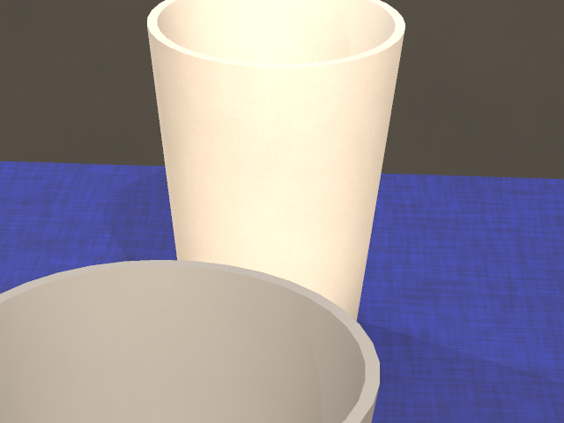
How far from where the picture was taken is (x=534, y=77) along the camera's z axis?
92.6 centimetres

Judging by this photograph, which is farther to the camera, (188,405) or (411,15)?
(411,15)

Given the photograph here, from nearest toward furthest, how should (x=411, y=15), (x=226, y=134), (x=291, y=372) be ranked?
(x=291, y=372), (x=226, y=134), (x=411, y=15)

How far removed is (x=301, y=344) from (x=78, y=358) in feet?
0.169

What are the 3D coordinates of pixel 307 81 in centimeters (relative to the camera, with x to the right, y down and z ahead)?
(0.7, -3.6, 47.2)

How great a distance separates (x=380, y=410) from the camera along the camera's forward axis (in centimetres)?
51.3

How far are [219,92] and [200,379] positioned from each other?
11.1 centimetres

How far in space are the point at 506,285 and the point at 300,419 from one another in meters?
0.221

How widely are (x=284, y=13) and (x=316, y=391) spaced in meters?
0.193

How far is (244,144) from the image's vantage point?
0.482 metres

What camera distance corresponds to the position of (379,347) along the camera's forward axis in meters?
0.547

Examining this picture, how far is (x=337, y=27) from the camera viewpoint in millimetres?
533

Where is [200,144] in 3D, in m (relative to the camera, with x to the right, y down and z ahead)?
(-0.024, -0.019, 0.489)

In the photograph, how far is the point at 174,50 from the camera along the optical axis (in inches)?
18.90

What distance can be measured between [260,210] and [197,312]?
10.9 cm

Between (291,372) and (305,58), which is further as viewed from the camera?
(305,58)

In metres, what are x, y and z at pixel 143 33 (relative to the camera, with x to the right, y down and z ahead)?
(-0.076, -0.097, 0.923)

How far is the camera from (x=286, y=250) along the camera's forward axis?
0.500 m

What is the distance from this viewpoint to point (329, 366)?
0.368m

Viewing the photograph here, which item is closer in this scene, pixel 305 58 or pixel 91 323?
pixel 91 323

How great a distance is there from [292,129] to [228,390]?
0.110 meters

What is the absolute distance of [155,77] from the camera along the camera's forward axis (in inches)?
19.69

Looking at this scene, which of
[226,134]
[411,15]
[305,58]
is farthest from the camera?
[411,15]
